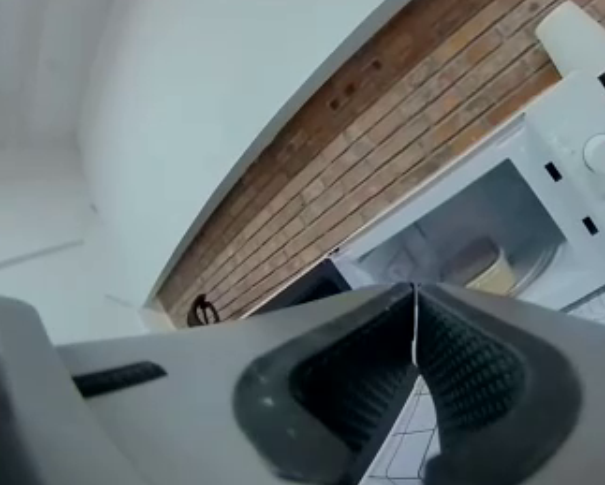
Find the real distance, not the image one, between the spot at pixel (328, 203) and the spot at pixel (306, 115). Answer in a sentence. The estimated distance from the spot at pixel (306, 115) to the spot at pixel (328, 203) is 0.321 meters.
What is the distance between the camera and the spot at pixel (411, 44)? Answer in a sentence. From the look of it, the spot at pixel (411, 44) is 0.618 meters from the camera.
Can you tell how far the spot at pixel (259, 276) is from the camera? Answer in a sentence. The spot at pixel (259, 276) has a depth from the camera of 1.455 meters.
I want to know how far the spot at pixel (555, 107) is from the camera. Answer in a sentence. The spot at pixel (555, 107) has a depth from the camera of 0.169 meters.
